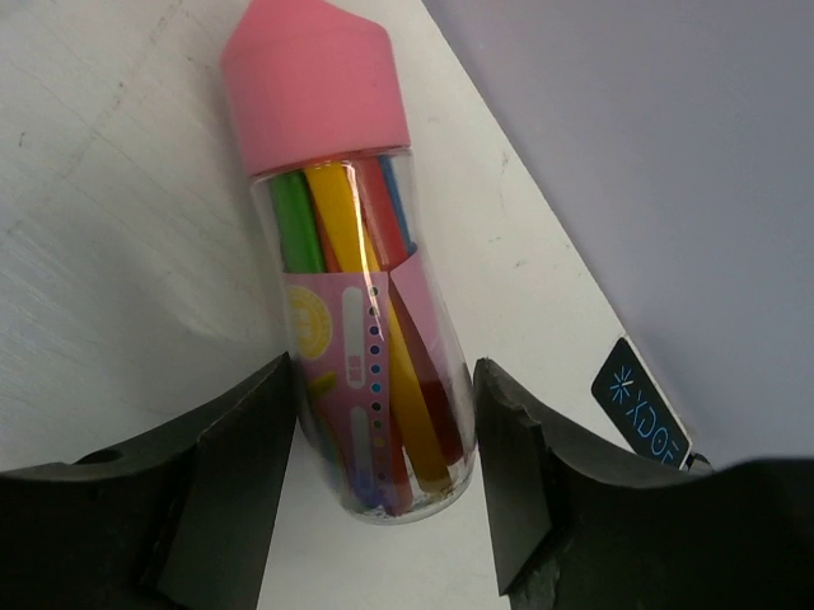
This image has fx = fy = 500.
Prompt: How distant is the smooth pink cap from the gripper fingertips (inches)? Leave out the unit.
Response: 3.3

